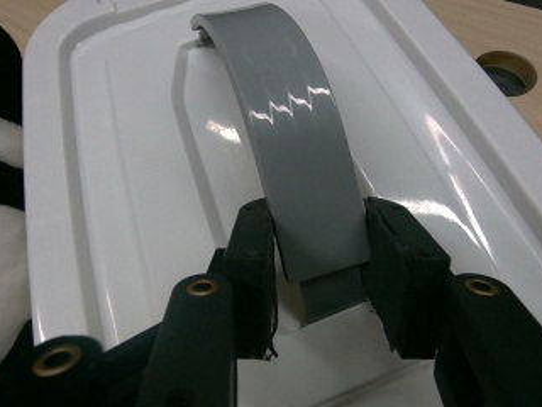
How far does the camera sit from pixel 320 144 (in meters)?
0.096

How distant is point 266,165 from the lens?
94mm

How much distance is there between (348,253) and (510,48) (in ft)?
1.013

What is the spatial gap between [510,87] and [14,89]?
365mm

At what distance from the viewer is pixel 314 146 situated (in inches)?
3.77

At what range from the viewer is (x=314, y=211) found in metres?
0.094

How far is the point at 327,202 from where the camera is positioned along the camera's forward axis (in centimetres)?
9.5

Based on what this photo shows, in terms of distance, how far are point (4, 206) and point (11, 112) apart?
66mm

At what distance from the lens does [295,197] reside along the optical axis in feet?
0.309

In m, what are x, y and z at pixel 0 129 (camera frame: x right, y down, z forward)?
(-0.164, -0.045, 0.229)

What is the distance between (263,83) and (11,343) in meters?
0.192

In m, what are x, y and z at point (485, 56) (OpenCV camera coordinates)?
(0.182, -0.124, 0.302)

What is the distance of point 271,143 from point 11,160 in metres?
0.207

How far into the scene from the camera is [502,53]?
30.0 centimetres

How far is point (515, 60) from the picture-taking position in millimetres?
297

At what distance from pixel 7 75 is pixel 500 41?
0.369 meters

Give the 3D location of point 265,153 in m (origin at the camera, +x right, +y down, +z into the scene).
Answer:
(-0.001, -0.013, 0.095)

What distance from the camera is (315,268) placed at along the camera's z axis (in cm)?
9.4
